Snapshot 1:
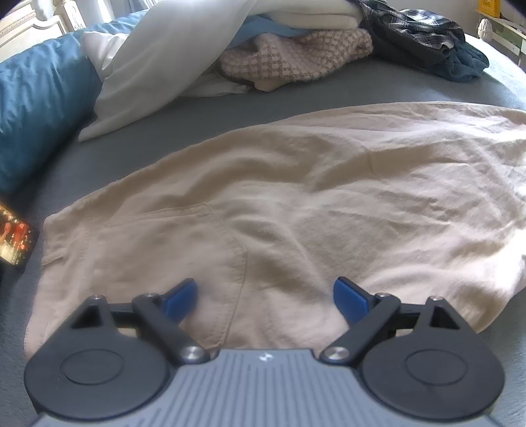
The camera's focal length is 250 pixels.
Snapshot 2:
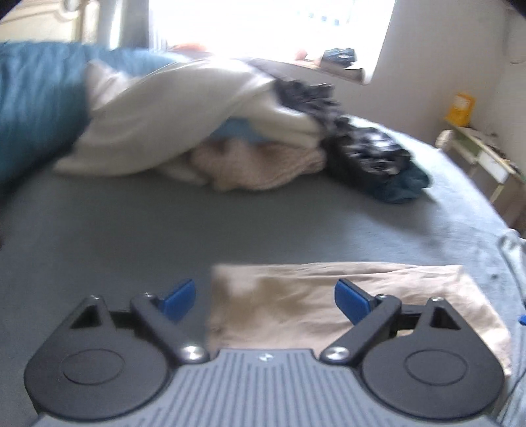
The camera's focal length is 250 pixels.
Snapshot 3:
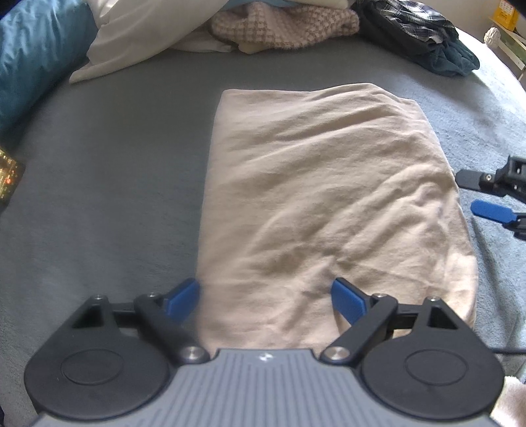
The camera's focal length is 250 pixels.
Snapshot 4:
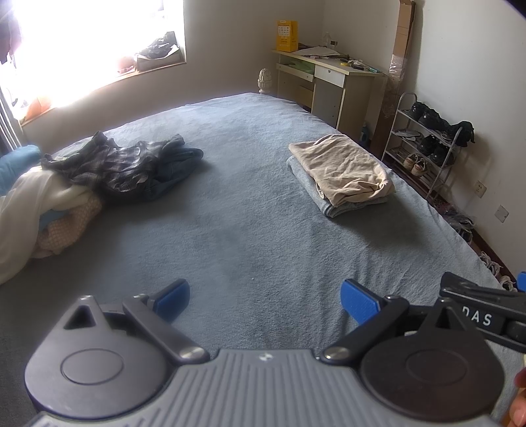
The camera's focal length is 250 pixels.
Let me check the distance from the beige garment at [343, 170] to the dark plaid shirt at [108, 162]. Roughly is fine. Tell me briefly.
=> The distance is about 666 millimeters.
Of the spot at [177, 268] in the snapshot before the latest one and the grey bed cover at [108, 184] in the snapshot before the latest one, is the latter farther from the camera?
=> Yes.
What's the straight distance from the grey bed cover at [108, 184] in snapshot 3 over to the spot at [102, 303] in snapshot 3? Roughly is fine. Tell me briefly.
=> I'd say 174 millimeters.
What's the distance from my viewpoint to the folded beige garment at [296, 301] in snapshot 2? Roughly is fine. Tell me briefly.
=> 221 millimeters, roughly.
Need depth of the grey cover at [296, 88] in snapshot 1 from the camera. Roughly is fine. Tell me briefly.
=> 277 millimeters.
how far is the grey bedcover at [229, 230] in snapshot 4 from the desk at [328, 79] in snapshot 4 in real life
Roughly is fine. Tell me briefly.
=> About 1308 millimeters, straight-line.
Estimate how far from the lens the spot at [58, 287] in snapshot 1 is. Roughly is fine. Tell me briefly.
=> The spot at [58, 287] in snapshot 1 sits about 165 millimeters away.
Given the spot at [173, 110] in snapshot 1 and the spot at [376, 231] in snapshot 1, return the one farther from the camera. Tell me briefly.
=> the spot at [173, 110] in snapshot 1
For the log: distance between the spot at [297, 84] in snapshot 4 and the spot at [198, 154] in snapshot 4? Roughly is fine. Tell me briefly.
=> Looks like 1421 millimeters.
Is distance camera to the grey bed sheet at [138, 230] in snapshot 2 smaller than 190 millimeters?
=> No.
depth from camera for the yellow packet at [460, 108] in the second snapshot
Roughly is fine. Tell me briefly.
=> Somewhere near 1232 millimeters.
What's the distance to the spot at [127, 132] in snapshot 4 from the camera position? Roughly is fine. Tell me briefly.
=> It's about 911 millimeters away.
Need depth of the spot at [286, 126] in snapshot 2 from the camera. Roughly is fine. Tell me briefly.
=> Depth: 341 millimeters.
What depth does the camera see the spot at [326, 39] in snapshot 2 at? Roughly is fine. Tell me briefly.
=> 1346 millimeters, roughly.
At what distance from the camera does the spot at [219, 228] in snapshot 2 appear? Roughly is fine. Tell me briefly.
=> It's 292 millimeters away.
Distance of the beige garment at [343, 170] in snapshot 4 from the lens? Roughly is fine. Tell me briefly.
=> I'd estimate 593 millimeters.
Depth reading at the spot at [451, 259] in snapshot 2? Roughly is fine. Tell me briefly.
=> The depth is 316 millimeters.
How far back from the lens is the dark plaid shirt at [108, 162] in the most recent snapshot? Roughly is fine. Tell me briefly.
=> The depth is 603 millimeters.
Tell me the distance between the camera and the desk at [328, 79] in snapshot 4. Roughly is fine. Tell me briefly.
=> 1326 millimeters from the camera.
